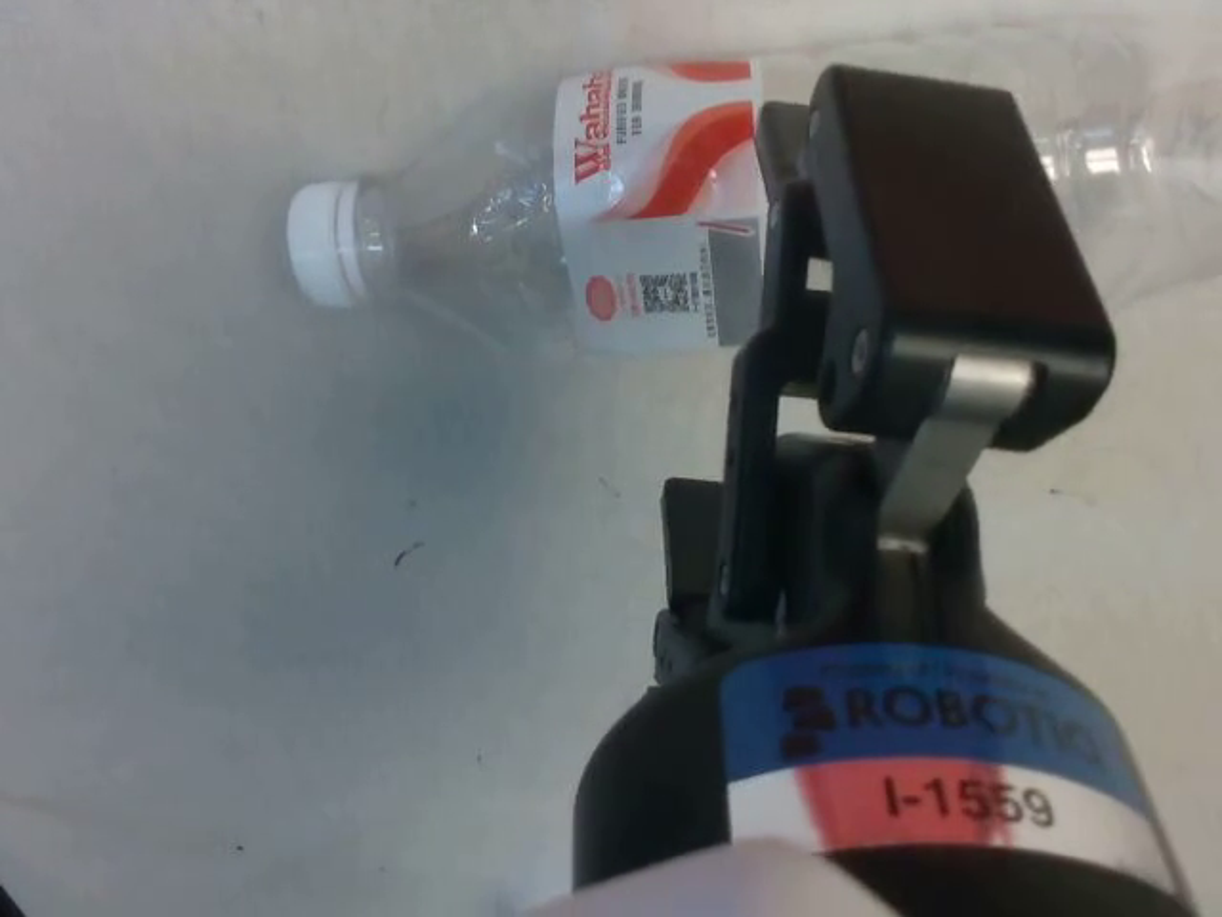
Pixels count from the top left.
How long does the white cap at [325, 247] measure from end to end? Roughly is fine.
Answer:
3 centimetres
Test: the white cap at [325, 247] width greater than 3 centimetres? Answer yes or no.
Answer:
no
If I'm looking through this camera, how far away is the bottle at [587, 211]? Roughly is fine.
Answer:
26 centimetres
